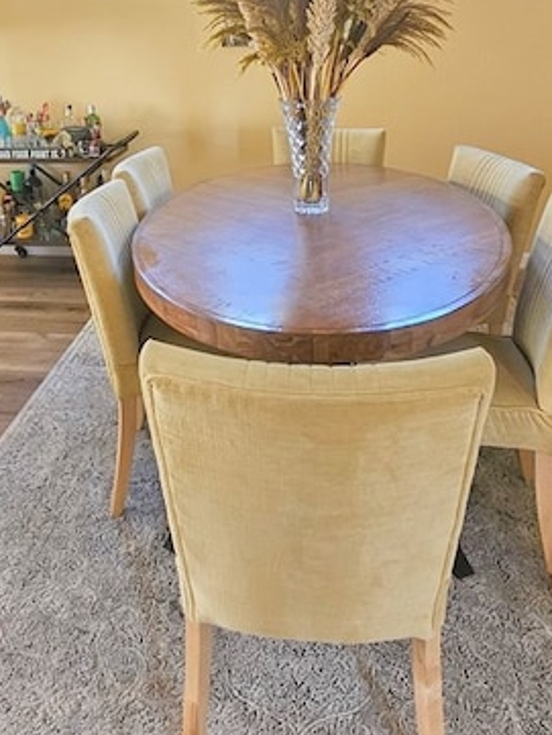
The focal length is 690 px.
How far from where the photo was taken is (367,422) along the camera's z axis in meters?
0.98

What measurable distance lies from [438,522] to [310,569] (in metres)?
0.21

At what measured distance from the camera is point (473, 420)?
1.03 m

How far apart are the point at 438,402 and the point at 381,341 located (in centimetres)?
28

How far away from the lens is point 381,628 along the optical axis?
1.26 metres

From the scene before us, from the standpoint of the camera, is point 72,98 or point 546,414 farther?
point 72,98

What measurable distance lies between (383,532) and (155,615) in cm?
89

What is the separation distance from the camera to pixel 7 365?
2.86 meters

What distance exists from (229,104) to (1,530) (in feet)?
7.98

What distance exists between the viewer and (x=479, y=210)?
74.2 inches

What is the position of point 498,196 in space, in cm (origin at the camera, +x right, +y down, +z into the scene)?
(69, -55, 215)

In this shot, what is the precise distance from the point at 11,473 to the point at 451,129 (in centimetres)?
268

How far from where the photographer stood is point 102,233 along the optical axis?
167 centimetres

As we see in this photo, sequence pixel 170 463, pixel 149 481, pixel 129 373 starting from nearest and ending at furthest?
pixel 170 463, pixel 129 373, pixel 149 481

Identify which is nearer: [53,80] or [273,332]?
[273,332]

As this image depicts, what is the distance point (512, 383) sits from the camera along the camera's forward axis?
172 cm

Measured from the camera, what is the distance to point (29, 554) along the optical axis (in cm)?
197

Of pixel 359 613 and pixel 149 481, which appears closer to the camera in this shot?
pixel 359 613

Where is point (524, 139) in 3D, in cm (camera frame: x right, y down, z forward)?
(130, -121, 352)

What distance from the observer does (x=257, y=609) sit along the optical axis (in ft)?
4.09

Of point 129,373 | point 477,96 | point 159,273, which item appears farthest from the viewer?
point 477,96

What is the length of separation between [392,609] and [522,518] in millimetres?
1057

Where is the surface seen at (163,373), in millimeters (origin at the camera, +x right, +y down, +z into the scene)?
(-161, -2, 990)
